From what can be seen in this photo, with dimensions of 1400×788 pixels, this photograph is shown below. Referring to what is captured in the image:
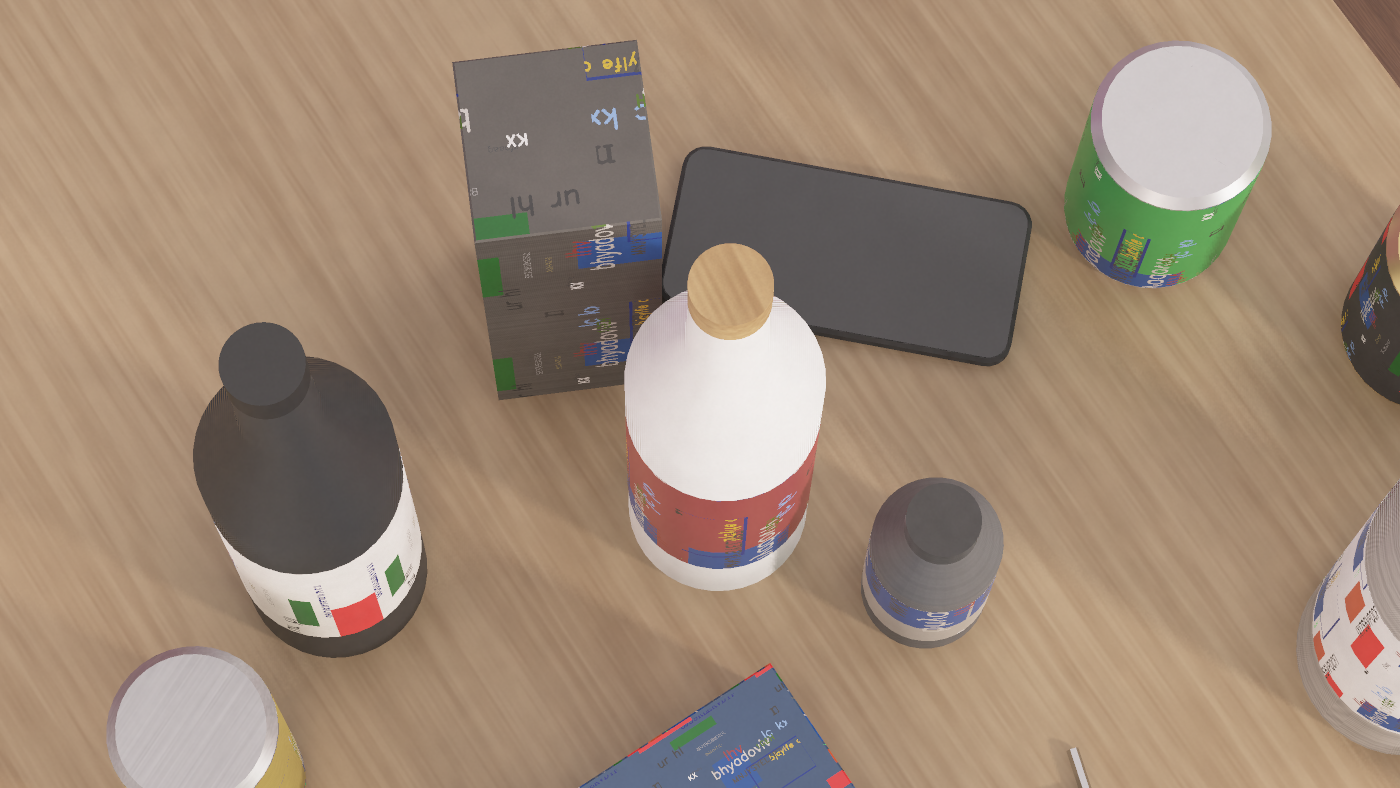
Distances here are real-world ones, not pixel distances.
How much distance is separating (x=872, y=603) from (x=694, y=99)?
0.246m

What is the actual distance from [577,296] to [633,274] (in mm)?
29

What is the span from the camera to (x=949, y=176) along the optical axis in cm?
158.0

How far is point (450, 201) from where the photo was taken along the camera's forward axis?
1.574 metres

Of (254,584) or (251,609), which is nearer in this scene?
(254,584)

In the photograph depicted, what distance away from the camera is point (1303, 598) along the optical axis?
1.528 metres

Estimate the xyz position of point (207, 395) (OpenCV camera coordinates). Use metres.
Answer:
(-0.211, 0.001, 1.548)

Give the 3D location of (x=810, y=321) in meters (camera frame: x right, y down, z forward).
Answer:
(0.047, -0.031, 1.552)

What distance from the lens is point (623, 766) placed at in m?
1.450

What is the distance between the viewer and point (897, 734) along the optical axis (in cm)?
151.0

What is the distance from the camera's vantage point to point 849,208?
1.566 meters

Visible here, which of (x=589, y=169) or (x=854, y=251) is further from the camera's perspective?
(x=854, y=251)

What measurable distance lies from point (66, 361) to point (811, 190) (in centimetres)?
33.0

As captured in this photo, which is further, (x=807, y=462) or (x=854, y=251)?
(x=854, y=251)

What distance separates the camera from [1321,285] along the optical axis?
1567mm

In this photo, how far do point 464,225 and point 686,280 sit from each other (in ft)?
0.331

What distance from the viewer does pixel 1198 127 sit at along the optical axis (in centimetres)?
147.0
